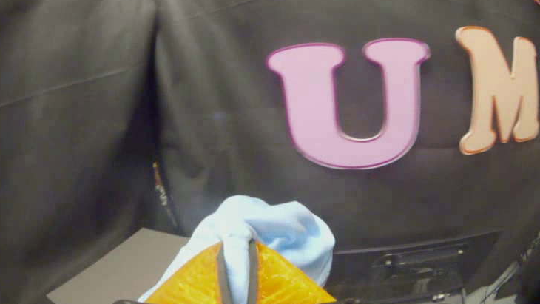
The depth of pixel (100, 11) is 14 inches.
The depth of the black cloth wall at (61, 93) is 13 inches.
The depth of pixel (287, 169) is 22 inches.
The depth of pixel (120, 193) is 20 inches.
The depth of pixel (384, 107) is 18 inches.
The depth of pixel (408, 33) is 14 inches.
